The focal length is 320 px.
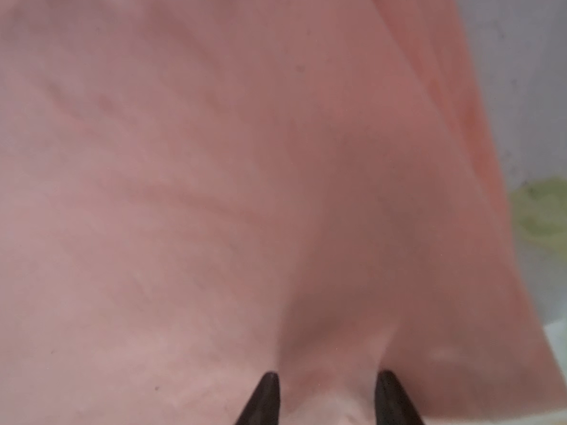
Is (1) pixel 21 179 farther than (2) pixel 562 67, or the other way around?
(1) pixel 21 179

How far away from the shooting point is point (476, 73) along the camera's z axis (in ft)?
0.22

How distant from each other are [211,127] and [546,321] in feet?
0.35

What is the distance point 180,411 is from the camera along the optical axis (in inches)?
4.80

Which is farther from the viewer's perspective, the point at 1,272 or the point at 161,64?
the point at 1,272

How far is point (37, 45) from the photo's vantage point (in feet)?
0.28

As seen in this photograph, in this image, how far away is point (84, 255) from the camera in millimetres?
103

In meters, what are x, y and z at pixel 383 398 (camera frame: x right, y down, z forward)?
(0.026, 0.044, 0.080)

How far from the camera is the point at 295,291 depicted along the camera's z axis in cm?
9.7

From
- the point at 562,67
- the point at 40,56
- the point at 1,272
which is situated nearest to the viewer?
the point at 562,67

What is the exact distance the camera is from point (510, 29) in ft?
0.21

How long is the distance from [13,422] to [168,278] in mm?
87

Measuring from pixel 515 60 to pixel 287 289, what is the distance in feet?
0.27

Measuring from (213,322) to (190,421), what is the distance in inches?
1.68

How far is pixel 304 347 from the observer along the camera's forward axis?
103mm

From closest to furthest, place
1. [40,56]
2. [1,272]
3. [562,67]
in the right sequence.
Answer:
[562,67] → [40,56] → [1,272]

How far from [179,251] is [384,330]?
0.211ft

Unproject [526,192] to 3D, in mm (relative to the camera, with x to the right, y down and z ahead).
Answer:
(62, -5, 75)

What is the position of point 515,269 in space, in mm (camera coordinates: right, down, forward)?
(65, 15, 82)

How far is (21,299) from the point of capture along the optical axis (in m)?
0.11

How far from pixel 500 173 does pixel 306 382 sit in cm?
8.4

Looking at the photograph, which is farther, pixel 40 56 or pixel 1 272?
pixel 1 272

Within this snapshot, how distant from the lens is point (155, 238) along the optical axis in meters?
0.10
